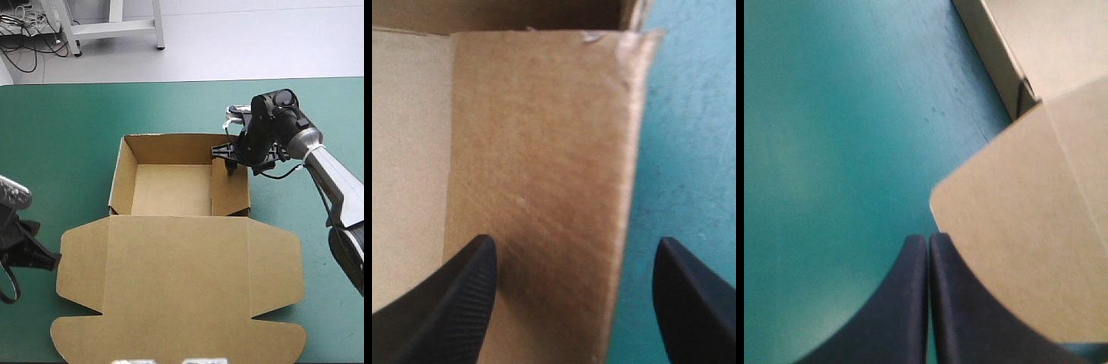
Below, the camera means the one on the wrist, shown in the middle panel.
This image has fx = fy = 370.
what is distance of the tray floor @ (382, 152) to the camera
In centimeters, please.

I'd say 20.1 centimeters.

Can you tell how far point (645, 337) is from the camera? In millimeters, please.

About 205 millimeters.

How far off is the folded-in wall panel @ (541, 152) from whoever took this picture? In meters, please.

Close to 0.103 meters.

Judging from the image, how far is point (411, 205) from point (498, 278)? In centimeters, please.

Somewhere around 9.5 centimeters.

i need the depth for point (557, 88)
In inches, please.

Approximately 3.7 inches.

